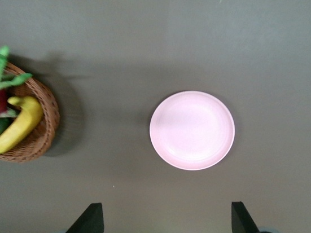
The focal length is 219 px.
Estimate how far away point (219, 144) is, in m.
0.526
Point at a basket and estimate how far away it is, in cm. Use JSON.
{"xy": [42, 112], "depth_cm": 50.0}
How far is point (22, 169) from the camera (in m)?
0.612
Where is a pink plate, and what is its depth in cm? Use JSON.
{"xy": [192, 131], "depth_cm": 52.4}
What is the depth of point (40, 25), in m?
0.475
